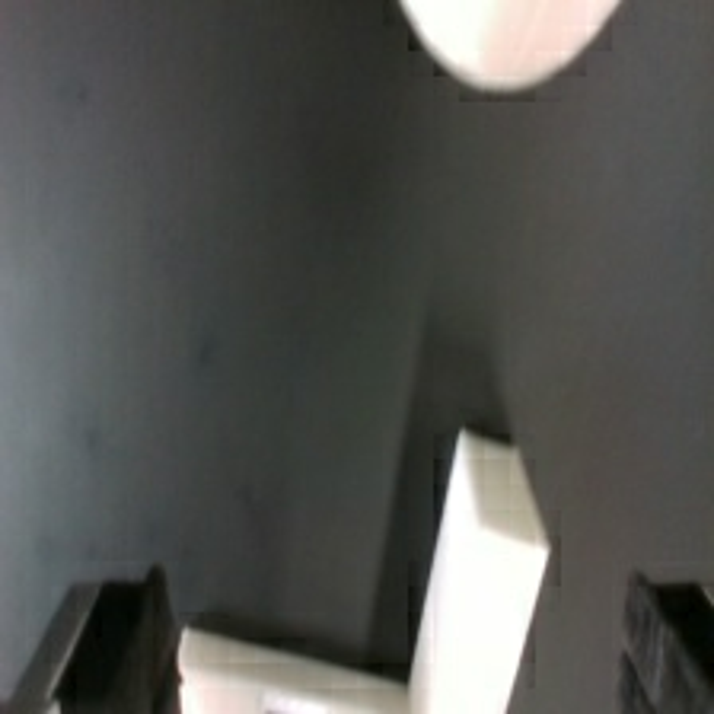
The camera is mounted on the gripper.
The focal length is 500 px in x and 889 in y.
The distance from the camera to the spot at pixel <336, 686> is 0.19 m.
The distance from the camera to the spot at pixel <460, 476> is 0.16 m.
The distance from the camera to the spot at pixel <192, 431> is 0.17 m.
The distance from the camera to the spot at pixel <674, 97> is 0.15 m.
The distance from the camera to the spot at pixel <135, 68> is 0.14 m.
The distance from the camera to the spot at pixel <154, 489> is 0.17 m.
